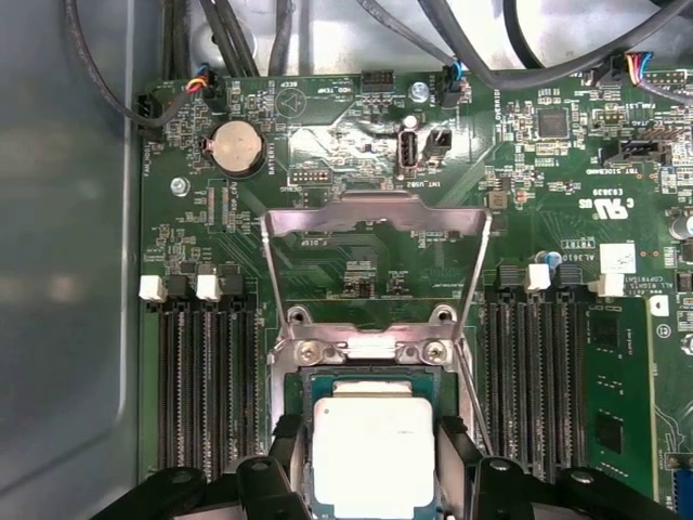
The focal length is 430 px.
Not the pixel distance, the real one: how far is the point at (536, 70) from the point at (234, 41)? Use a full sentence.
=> distance from the point at (536, 70) to the point at (234, 41) is roughly 12.3 centimeters
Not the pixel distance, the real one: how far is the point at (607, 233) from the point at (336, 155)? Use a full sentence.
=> distance from the point at (607, 233) to the point at (336, 155) is roughly 10.8 centimeters
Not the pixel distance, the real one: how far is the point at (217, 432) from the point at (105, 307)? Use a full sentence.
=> distance from the point at (217, 432) to the point at (105, 307) is roughly 6.2 centimeters
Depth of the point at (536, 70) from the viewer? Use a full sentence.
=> From where the picture was taken, the point at (536, 70) is about 15.9 centimeters away.
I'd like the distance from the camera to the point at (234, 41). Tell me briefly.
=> The point at (234, 41) sits 18.2 centimeters from the camera.
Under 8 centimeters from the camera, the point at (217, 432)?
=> No
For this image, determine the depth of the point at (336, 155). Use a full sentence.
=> In camera coordinates, the point at (336, 155) has a depth of 16.8 centimeters.
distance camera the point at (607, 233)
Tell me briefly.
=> The scene depth at the point at (607, 233) is 16.2 centimeters.
